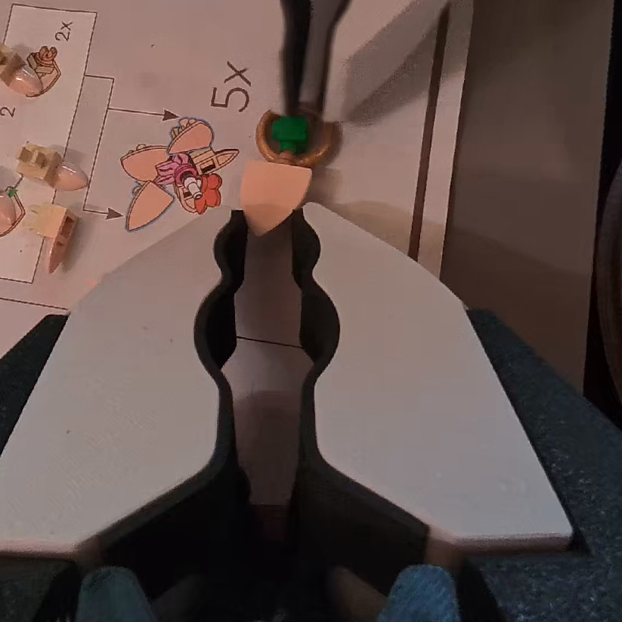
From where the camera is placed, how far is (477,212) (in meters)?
0.15

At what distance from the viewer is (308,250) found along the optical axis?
114mm

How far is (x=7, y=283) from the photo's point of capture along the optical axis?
14.5 centimetres

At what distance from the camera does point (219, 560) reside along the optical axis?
13.9 cm

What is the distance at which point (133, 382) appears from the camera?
0.271 feet

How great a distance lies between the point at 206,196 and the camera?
0.15 m

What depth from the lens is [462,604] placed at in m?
0.07

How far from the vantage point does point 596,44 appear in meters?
0.15

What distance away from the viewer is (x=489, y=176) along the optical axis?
5.86 inches
